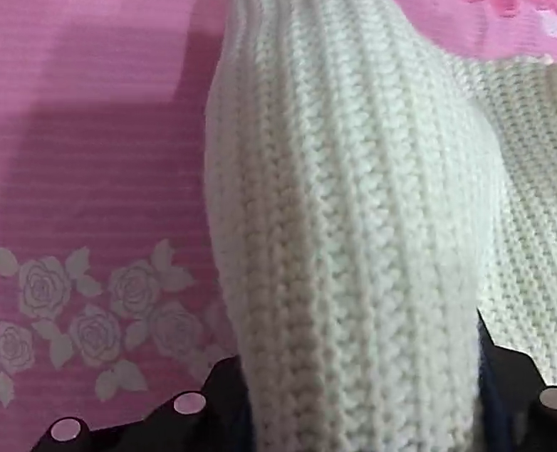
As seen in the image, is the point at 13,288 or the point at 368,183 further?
the point at 13,288

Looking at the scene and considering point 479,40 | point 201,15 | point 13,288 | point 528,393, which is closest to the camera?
point 528,393

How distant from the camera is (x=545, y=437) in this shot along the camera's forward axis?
65mm

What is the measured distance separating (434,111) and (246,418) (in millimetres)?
79

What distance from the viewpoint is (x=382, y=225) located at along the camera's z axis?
8.4cm

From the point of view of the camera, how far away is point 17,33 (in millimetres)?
160

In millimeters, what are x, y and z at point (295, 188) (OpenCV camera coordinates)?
(3, -7, 89)

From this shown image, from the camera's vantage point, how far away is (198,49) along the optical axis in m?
0.19

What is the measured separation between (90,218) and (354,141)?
118 mm

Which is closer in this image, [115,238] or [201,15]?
[115,238]

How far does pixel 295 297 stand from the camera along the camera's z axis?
8.4 cm

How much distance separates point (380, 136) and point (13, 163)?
147 millimetres

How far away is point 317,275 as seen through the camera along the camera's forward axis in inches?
3.28

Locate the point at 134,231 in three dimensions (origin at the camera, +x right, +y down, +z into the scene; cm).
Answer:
(-5.7, 0.3, 16.7)

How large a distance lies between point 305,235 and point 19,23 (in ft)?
0.57

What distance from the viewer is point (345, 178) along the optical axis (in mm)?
86

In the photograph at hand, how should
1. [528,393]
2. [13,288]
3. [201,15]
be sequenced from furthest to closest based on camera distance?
[201,15], [13,288], [528,393]

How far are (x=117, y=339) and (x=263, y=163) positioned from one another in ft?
0.34

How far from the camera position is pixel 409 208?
0.09 m

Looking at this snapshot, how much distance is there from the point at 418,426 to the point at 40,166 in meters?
0.16

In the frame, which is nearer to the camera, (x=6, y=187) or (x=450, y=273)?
(x=450, y=273)

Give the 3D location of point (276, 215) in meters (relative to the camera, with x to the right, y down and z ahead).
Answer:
(0.000, -0.002, 0.090)

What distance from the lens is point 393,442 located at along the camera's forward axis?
0.243ft
